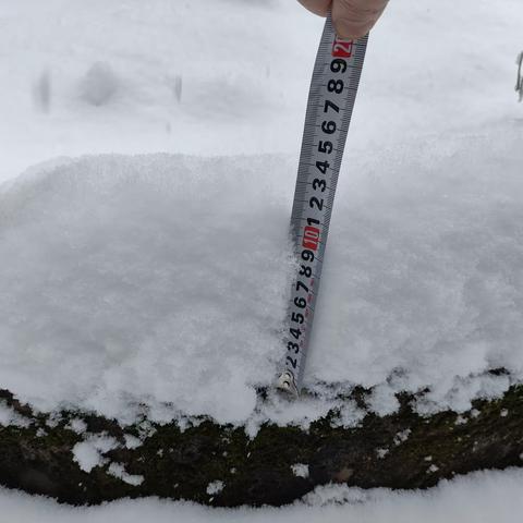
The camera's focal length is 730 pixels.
[request] Camera-to-pixel column 40, row 258 range (mm)?
[reply] 404
[request] The tape measure at column 319, row 186 from pixel column 117, row 186, distance (mm)?
[reply] 117
[request] i need the depth for the tape measure at column 319, row 186
Use mm.
[reply] 403
[request] How distant is pixel column 499, row 262 from pixel column 40, row 258 (mm)?
[reply] 262
